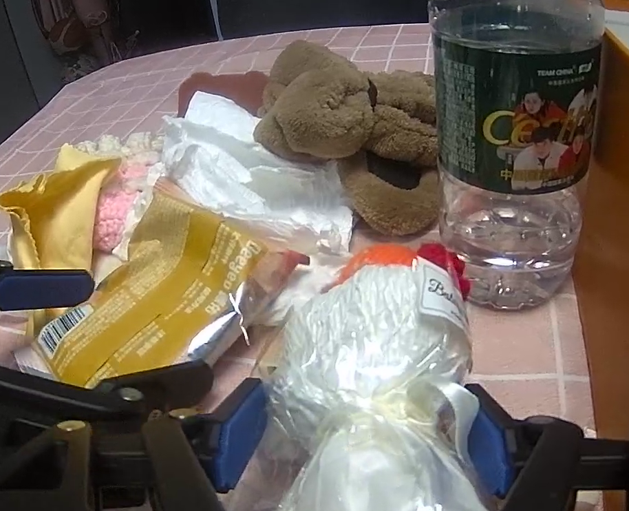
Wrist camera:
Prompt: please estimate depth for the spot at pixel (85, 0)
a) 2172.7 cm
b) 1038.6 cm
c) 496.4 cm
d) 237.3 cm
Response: d)

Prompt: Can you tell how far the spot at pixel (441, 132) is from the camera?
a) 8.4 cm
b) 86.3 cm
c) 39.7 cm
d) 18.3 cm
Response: d)

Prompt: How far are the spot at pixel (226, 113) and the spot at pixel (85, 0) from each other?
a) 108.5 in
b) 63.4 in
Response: a)

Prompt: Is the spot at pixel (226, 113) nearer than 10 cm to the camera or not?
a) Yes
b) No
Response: b)

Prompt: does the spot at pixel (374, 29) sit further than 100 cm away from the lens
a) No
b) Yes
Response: a)

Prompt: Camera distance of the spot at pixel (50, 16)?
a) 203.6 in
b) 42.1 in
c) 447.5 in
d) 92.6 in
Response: d)

